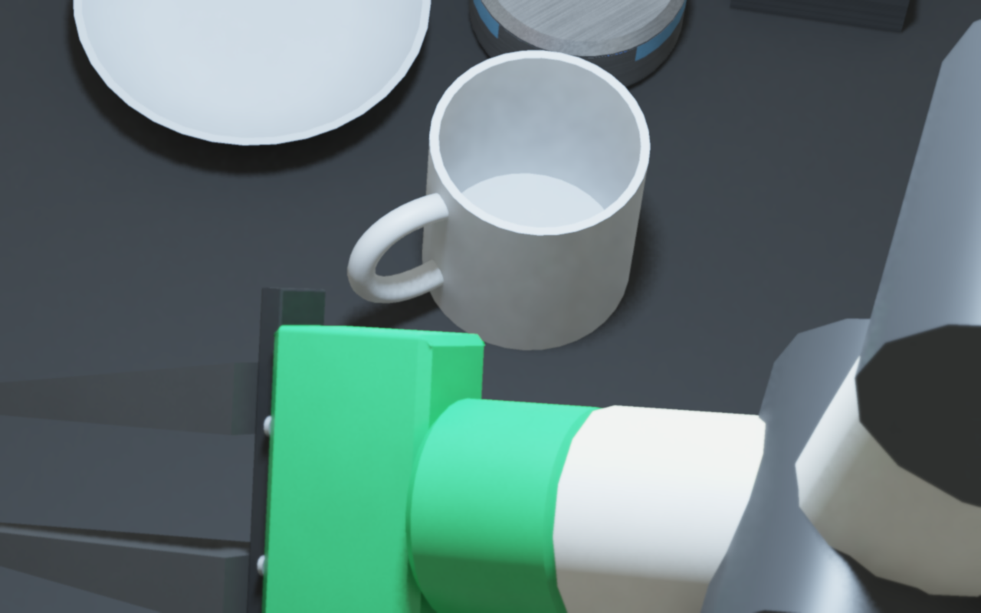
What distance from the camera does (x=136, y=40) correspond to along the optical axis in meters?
1.31

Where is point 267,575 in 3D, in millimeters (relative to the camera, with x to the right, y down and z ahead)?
(-54, 65, 816)

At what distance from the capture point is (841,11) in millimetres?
1329

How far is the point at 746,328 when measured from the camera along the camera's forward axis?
1264mm

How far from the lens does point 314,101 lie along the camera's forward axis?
4.260 ft

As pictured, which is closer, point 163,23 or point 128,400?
point 128,400

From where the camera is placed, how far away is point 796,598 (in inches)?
28.42

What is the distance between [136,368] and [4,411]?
0.39 meters

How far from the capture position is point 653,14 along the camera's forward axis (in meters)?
1.29

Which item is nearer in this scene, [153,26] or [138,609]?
[138,609]

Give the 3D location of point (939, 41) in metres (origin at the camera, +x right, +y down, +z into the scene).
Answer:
(0.178, -0.105, 1.335)

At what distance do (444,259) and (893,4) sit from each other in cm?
22.1

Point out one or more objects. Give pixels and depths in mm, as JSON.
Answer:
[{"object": "mug", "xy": [523, 172], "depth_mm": 1288}]

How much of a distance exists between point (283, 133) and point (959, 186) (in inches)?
26.19

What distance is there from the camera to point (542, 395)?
124.5 centimetres

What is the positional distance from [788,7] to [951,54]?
66.7cm

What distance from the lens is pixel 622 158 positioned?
1.24 m

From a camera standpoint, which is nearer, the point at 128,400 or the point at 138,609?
the point at 128,400
